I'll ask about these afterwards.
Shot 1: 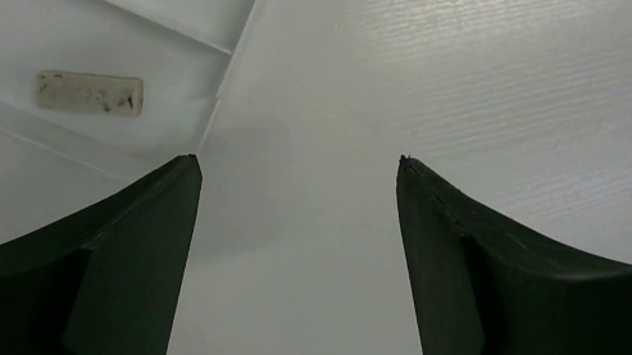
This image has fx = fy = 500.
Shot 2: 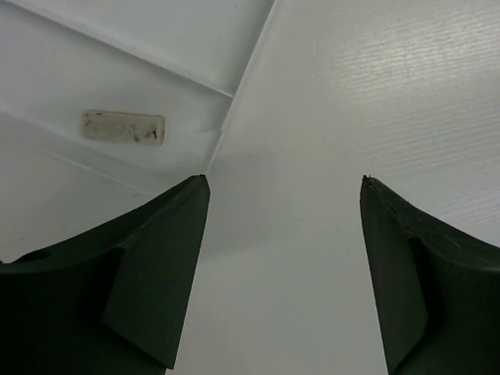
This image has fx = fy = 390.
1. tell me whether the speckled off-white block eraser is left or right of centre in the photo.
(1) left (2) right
(1) left
